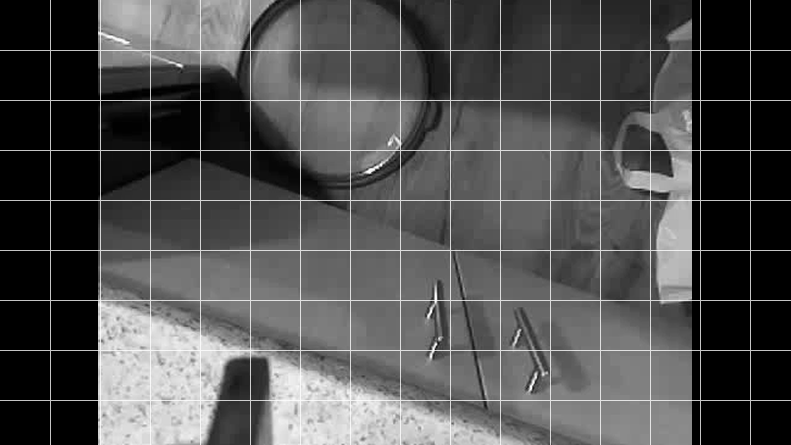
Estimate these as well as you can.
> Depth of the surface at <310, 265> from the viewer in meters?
0.93 metres.
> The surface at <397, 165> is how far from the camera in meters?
1.39 metres.
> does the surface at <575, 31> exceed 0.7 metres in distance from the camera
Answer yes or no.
Yes.
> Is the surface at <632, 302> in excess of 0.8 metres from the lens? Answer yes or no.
Yes.
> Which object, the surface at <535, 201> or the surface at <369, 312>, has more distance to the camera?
The surface at <535, 201>.
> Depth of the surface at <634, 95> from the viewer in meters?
1.39 metres.
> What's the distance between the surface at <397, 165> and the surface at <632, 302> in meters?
0.43 metres.
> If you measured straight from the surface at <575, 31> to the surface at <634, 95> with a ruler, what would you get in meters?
0.13 metres.
